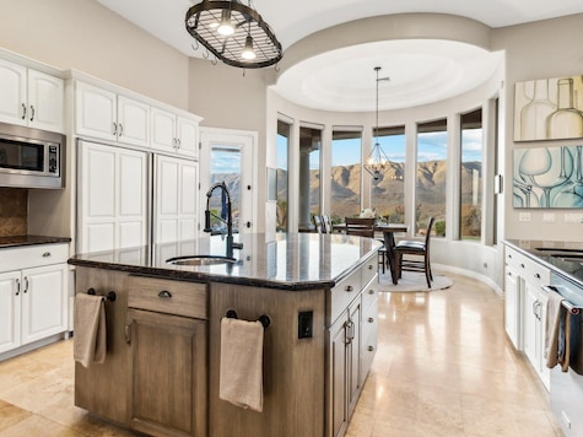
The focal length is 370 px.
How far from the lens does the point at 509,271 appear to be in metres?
3.34

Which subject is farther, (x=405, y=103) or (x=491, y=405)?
(x=405, y=103)

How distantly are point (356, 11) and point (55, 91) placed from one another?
11.1ft

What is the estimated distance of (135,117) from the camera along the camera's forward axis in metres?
3.80

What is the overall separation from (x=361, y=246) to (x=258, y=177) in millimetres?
3390

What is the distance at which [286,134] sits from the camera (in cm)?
722

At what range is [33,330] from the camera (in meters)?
2.93

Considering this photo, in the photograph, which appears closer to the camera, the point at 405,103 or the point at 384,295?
the point at 384,295

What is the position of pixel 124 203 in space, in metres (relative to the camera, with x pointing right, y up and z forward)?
(-1.71, 0.16, 3.69)

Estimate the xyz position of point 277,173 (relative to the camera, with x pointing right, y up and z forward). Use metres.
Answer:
(-0.26, 0.83, 6.80)

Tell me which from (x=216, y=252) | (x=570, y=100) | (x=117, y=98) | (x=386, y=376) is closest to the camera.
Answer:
(x=216, y=252)

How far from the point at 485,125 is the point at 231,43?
4906mm

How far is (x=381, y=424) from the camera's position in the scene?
85.9 inches

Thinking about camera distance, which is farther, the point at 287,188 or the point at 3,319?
the point at 287,188

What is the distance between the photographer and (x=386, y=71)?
6.12 meters

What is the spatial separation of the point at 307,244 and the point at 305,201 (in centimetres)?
497

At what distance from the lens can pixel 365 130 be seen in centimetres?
770

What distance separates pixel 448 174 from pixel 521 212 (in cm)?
225

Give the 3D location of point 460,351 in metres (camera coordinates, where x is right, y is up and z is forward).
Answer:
(1.41, -1.11, 3.26)

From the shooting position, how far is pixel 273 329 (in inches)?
61.1

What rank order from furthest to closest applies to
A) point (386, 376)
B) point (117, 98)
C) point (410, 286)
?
point (410, 286) → point (117, 98) → point (386, 376)

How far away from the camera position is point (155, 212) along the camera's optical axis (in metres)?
4.10

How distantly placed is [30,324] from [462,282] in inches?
219
